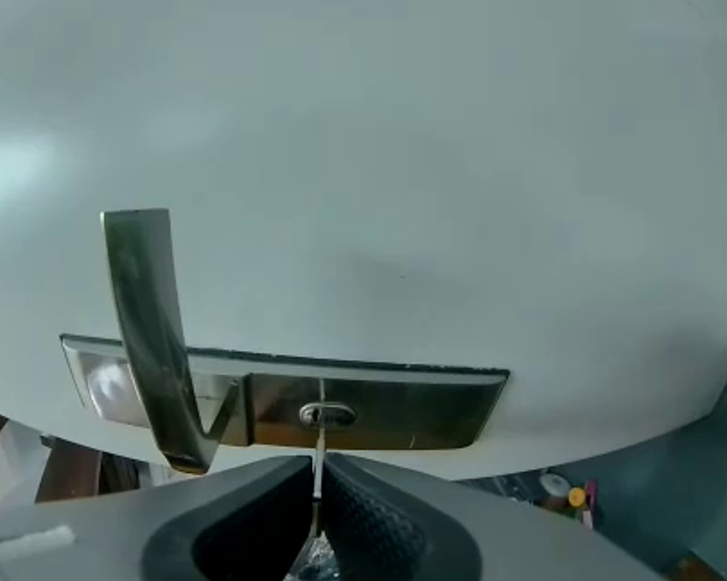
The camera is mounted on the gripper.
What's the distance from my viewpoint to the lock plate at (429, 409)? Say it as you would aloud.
Seventeen centimetres.
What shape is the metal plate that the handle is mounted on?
It is a long, narrow rectangle.
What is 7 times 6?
42
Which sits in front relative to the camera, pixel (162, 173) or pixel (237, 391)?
Pixel (162, 173).
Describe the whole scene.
A wrist or hand-held camera looks closely at a pale door with a shiny metal handle and plate, which appear tilted in the view. Dark gripper fingers reach in from the bottom edge. Some cluttered items can be seen past the door in the lower corners.
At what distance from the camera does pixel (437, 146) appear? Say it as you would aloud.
Thirteen centimetres.
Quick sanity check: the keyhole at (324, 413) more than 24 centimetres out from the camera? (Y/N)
N.
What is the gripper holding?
A key
